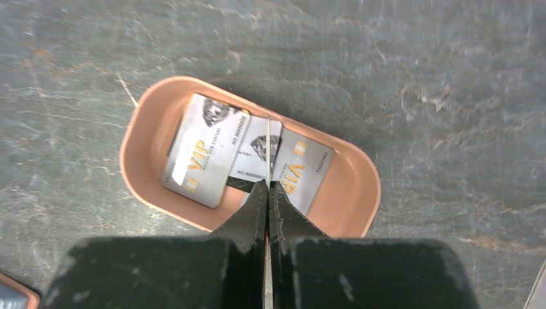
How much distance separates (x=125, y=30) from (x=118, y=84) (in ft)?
0.159

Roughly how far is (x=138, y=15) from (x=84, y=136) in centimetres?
12.0

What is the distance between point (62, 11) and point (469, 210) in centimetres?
39.9

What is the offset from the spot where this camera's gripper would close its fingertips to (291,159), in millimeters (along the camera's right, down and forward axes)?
(18, -13, 84)

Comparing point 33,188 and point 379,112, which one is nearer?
point 379,112

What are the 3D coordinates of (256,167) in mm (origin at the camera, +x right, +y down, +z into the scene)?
(-13, 10, 235)

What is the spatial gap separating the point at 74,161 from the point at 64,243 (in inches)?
3.09

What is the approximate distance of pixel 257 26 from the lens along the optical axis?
0.238m

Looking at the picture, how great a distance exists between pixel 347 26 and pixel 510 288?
260 millimetres

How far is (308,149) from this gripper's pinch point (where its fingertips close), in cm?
9.2

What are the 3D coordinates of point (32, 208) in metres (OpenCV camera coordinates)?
(-0.228, 0.050, 0.262)

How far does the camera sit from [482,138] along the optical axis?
0.228 meters

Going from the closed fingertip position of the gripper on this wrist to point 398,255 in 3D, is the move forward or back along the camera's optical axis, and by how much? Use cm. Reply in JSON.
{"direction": "back", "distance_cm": 11.7}

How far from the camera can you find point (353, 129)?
0.236m

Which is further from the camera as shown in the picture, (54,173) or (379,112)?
(54,173)

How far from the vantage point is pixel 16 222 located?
0.264 m

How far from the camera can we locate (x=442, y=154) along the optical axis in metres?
0.231

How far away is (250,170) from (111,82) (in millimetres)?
151

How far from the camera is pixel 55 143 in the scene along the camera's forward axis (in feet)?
0.845

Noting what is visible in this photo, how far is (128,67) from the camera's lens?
0.815 feet

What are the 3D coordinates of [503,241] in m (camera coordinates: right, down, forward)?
(0.195, 0.072, 0.231)

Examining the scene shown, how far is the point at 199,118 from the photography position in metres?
0.236

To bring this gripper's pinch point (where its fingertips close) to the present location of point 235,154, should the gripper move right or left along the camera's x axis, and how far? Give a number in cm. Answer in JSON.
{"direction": "left", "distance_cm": 2.8}

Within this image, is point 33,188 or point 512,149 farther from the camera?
point 33,188

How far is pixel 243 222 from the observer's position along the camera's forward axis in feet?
0.295
